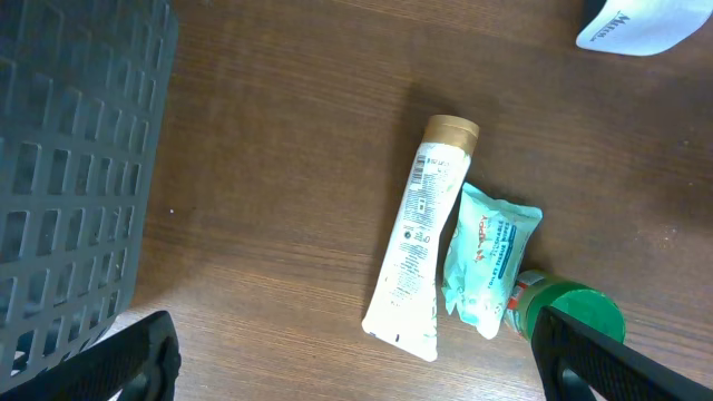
(1) What's the approach distance from the fingertips to the green wipes packet @ (498, 223)? Roughly is fine.
Solution: 0.21 m.
(2) Find the left/right offset of the green wipes packet @ (498, 223) relative to the tips of the gripper. Roughly is fine.
Solution: Right by 0.13 m.
